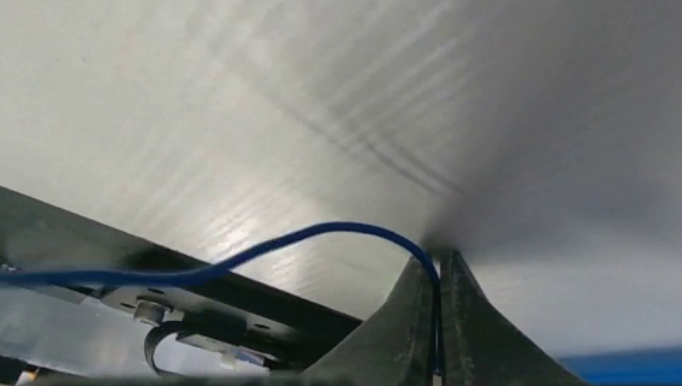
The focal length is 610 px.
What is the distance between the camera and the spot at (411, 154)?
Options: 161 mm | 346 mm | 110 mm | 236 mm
110 mm
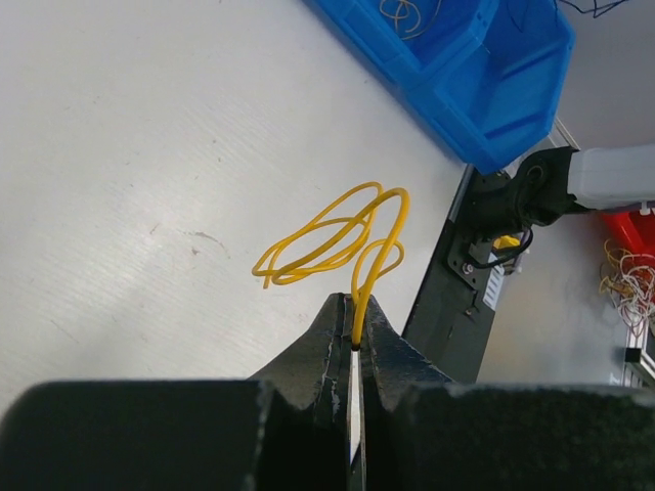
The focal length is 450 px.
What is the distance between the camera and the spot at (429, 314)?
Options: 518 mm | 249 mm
518 mm
